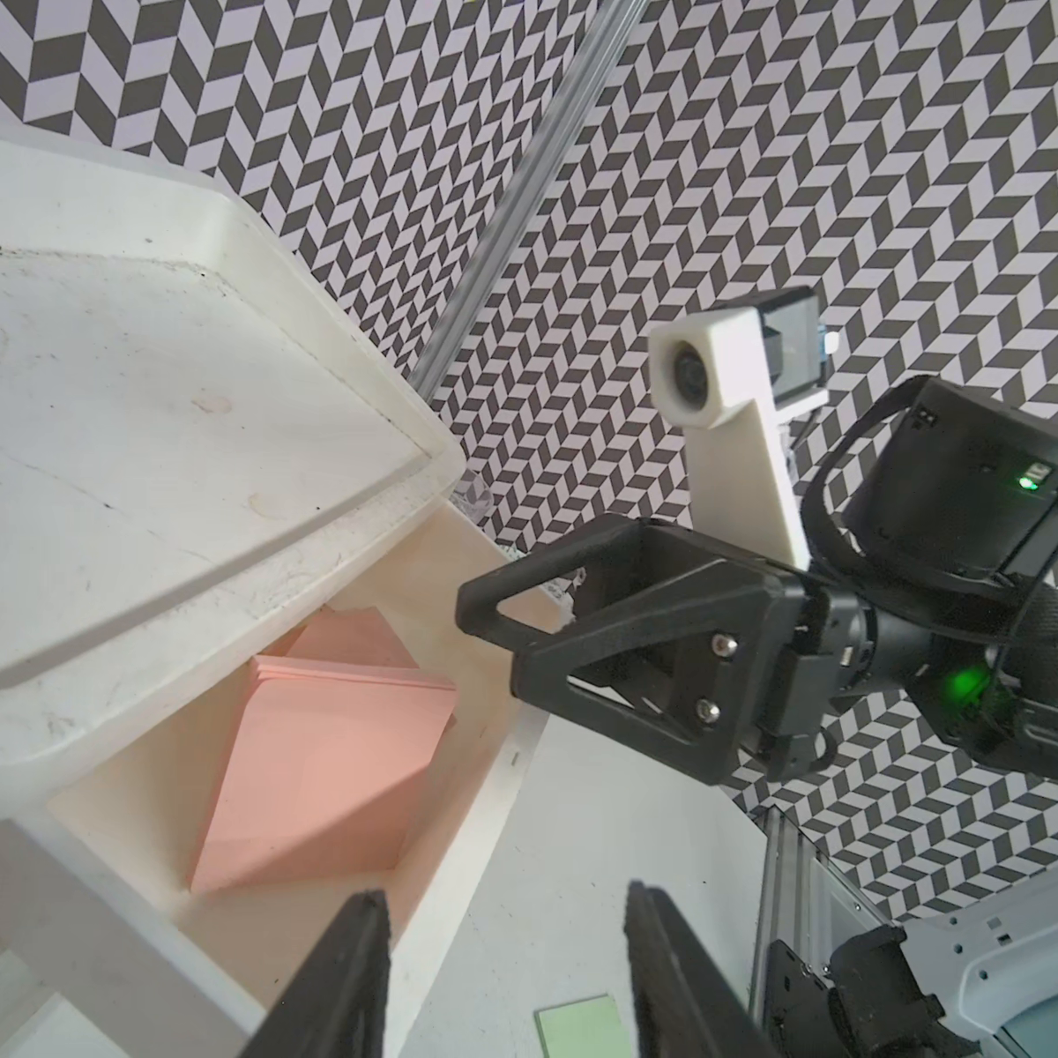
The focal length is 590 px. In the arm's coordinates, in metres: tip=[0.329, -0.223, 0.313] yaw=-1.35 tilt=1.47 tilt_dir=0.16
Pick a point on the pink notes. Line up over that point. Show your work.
Pink notes: pixel (330, 758)
Where the gripper would land: (345, 1042)
Error right in the picture ~ -0.003 m
Error up in the picture ~ 0.108 m
Picture right, in the arm's axes = (cos(yaw), sin(yaw)) = (cos(-1.35), sin(-1.35)) = (0.219, -0.976)
Picture up, in the arm's axes = (-sin(yaw), cos(yaw)) = (0.976, 0.219)
Move = error right * picture right + error up * picture up = -0.003 * (0.219, -0.976) + 0.108 * (0.976, 0.219) = (0.105, 0.027) m
Goal = tip + move = (0.329, -0.223) + (0.105, 0.027) = (0.434, -0.196) m
Length of the move = sqrt(0.105**2 + 0.027**2) = 0.108 m
Lined up already (within 0.02 m)? 0.108 >= 0.02, so no
